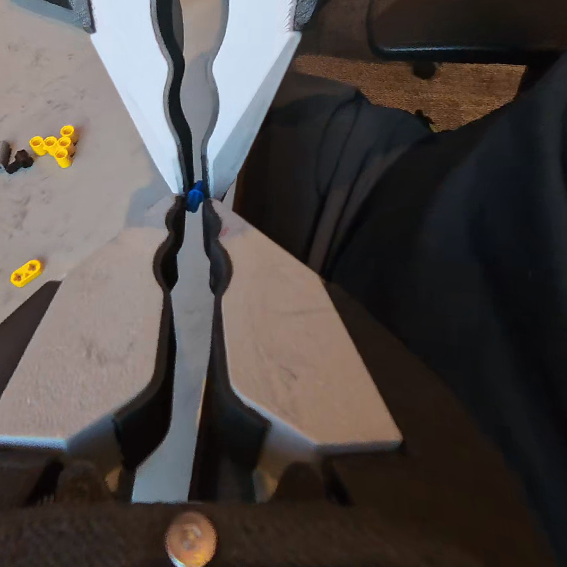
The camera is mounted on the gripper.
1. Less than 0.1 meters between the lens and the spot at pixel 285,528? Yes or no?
yes
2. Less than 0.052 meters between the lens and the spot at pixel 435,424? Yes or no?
no
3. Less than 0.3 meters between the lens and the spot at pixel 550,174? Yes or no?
yes
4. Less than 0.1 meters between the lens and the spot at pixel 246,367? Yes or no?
yes
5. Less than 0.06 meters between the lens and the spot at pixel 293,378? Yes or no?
no
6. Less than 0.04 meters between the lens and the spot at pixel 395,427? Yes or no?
no
